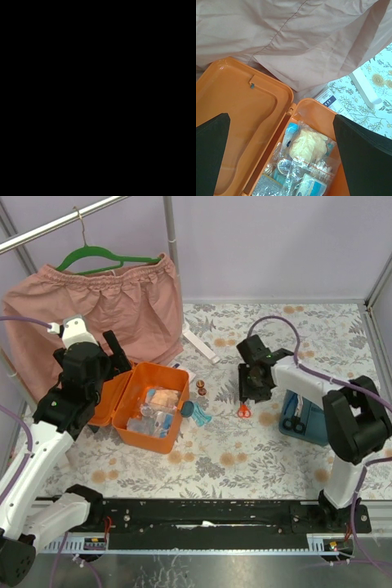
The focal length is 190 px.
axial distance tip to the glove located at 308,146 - 83 mm
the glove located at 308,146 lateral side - right
